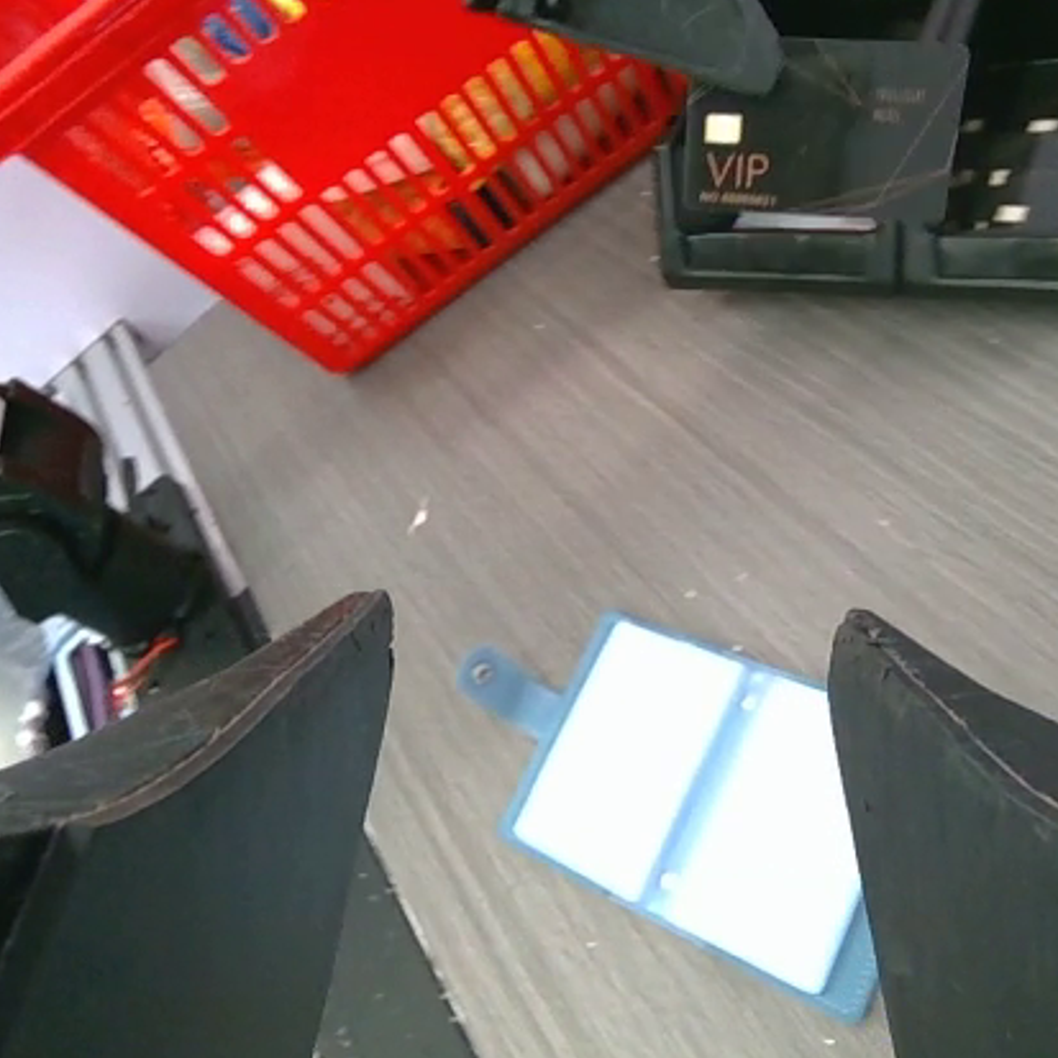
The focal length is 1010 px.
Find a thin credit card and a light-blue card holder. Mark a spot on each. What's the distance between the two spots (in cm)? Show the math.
Thin credit card: at (851, 134), depth ≈ 32.8 cm
Light-blue card holder: at (680, 787), depth ≈ 37.4 cm
Gap in the image plane ≈ 23.3 cm
Depth gap = 37.4 − 32.8 = 4.6 cm
Distance = √(gap in the image plane² + depth gap²) = √(23.3² + 4.6²) = 23.7 cm
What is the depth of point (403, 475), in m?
0.543
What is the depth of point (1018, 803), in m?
0.079
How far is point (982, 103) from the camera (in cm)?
48.5
